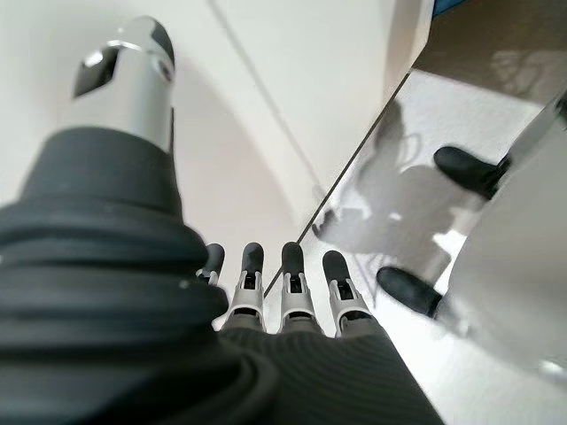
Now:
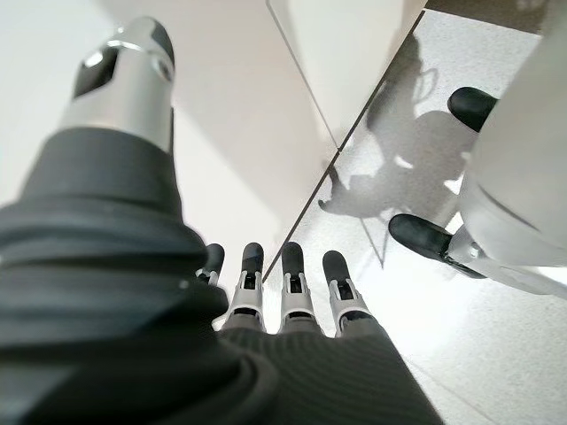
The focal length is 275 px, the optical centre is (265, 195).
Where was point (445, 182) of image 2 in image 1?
[433, 236]
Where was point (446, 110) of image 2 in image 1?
[431, 165]
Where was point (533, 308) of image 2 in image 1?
[526, 378]
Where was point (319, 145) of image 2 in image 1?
[305, 191]
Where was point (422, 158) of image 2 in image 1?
[408, 210]
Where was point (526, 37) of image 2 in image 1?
[507, 101]
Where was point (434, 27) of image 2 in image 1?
[419, 87]
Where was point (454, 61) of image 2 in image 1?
[438, 119]
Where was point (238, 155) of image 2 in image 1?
[217, 205]
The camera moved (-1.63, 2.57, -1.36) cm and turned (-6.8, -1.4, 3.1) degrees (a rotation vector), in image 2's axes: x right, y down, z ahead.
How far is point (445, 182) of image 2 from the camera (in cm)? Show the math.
In image 1: (433, 236)
Lens distortion: small
Corrected for the turn = (433, 236) rotated by (6.8, 1.4, -3.1) degrees = (442, 194)
Shift in y = 194 − 182 = 12 px
Pixels from centre = 194 − 195 = -1 px
Depth = (focal length × move down − pixels from centre × move ahead) / shift = (275 × 2.57 − (-1) × (-1.36)) / 12 = (706.75 − 1.36) / 12 = 705.39 / 12 = 58.8 cm
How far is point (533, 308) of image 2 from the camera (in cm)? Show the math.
In image 1: (526, 378)
Lens distortion: too large to triangulate
Estimated depth ≈ 54.7 cm
